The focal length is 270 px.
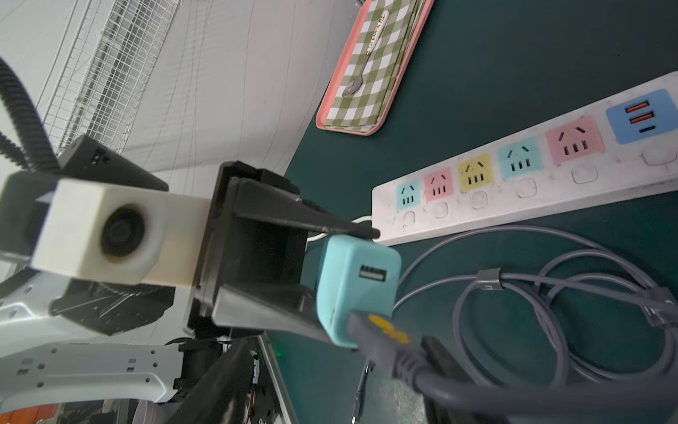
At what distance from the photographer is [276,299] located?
14.2 centimetres

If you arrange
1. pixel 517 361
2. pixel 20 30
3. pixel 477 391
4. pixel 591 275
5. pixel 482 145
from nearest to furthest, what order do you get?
1. pixel 477 391
2. pixel 591 275
3. pixel 517 361
4. pixel 482 145
5. pixel 20 30

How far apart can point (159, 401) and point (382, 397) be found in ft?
1.03

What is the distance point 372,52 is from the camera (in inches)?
21.32

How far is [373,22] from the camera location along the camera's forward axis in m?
0.57

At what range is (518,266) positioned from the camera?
27.2cm

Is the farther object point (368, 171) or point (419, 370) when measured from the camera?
point (368, 171)

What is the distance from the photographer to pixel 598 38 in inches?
10.95

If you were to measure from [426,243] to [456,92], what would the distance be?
20.6 centimetres

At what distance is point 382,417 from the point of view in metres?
0.33

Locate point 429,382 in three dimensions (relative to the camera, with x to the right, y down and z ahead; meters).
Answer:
(0.023, 0.040, 0.072)

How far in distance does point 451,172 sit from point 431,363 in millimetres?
272

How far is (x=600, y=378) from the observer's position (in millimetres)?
213

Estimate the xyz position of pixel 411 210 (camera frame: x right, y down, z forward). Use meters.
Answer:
(0.091, -0.003, 0.346)

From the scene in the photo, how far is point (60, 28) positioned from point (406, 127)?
60.4cm

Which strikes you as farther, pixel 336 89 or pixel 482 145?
pixel 336 89

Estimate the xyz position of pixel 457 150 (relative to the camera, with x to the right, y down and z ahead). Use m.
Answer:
(0.154, -0.076, 0.357)

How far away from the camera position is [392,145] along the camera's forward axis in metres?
0.44

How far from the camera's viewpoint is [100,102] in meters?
0.49

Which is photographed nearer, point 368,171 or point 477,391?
point 477,391

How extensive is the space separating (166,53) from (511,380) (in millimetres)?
719

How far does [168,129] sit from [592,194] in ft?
2.30

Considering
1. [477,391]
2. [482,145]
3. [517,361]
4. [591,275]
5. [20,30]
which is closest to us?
[477,391]
